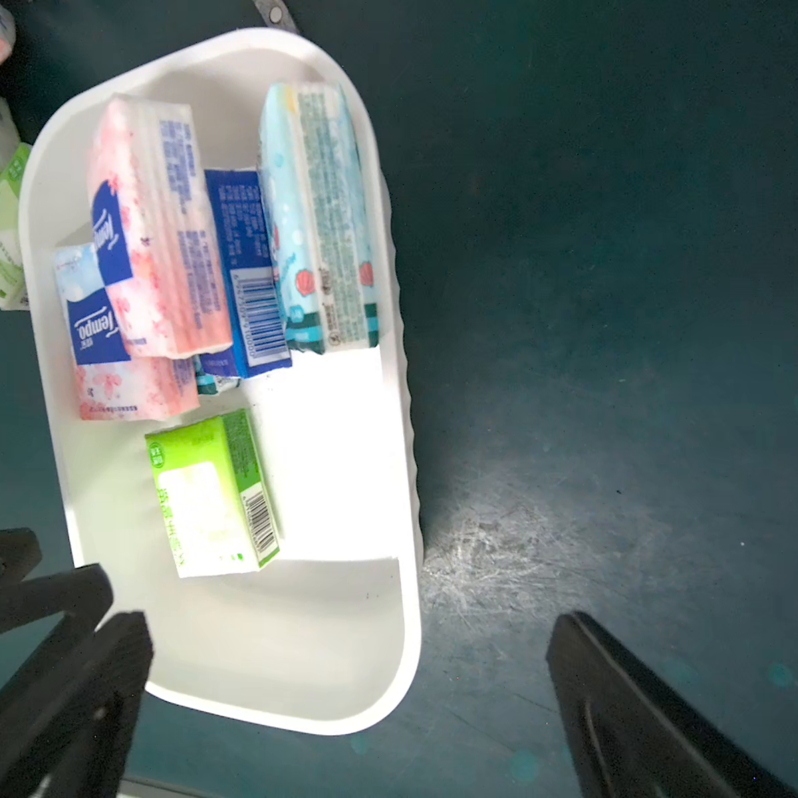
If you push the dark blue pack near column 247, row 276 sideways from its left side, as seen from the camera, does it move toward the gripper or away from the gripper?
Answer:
Toward the gripper.
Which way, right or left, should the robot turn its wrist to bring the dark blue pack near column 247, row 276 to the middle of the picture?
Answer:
Left.
